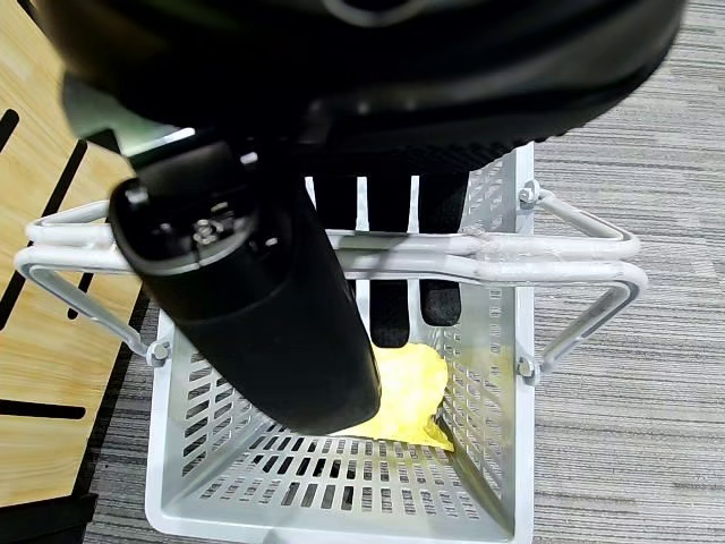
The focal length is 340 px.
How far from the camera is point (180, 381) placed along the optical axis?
0.27 m

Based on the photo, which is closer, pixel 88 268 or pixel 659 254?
pixel 88 268

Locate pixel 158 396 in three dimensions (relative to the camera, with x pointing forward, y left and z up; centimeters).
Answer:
(25.5, 15.1, -8.4)

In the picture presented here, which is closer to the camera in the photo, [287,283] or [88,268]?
[287,283]

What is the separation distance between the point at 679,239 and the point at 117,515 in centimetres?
110.9

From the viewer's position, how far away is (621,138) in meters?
0.78

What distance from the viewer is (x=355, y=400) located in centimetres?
10.0

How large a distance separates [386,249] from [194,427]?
263 mm

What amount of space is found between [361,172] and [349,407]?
65 mm

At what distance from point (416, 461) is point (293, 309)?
1.029ft

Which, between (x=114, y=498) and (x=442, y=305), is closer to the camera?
(x=442, y=305)

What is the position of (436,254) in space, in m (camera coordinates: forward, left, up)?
(0.103, -0.023, 0.009)

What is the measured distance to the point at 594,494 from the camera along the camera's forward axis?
1.689ft

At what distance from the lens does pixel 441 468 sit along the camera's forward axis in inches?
12.46

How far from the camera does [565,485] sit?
20.52 inches

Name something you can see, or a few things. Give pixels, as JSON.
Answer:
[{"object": "yellow vegetable", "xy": [408, 391]}]

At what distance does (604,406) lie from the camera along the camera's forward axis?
56.0 centimetres

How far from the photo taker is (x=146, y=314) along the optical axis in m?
0.64
